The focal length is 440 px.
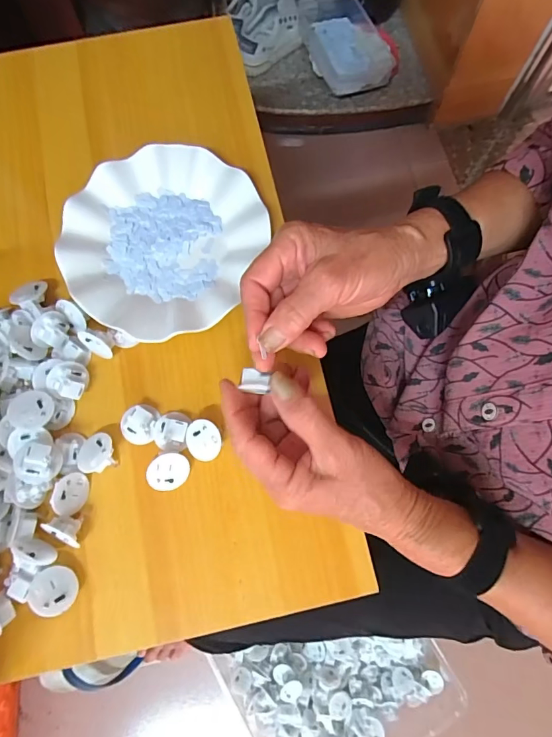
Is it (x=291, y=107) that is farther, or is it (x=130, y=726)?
(x=291, y=107)

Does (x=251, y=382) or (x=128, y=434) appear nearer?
(x=251, y=382)

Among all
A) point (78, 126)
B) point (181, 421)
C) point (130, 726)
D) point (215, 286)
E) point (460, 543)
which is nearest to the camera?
point (460, 543)

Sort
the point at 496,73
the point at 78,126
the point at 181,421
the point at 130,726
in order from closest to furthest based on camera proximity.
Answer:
the point at 181,421 < the point at 78,126 < the point at 130,726 < the point at 496,73

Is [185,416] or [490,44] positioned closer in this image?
[185,416]

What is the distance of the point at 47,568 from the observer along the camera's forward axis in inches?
12.96

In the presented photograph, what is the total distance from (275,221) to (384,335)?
158 mm

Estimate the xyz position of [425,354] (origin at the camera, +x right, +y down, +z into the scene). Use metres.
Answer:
(0.140, -0.013, 0.406)

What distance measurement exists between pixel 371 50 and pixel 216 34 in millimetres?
711

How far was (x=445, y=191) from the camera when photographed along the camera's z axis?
40.60 inches

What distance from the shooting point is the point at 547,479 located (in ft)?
0.91

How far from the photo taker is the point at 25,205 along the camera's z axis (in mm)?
437

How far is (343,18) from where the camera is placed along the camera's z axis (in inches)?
40.63

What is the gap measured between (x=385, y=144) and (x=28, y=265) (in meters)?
0.96

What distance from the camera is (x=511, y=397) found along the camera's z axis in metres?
0.30

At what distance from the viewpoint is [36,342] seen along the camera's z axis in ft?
1.20

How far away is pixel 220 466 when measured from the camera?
0.36 m

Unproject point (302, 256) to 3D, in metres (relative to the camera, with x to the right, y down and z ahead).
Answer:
(0.017, -0.074, 0.288)

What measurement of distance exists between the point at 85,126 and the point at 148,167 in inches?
4.67

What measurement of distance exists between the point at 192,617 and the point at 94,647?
0.247 feet

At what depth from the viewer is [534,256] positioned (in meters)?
0.32

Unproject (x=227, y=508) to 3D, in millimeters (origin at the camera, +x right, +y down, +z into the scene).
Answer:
(-39, 113, 353)

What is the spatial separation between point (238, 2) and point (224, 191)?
920 millimetres
